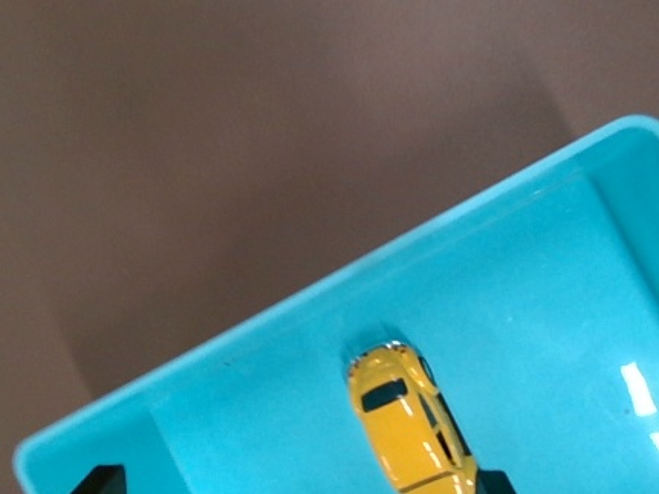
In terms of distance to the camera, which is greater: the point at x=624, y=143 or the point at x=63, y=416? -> the point at x=63, y=416
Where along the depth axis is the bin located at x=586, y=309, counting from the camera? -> roughly 31 centimeters
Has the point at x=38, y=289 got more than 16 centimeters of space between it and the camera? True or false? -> true
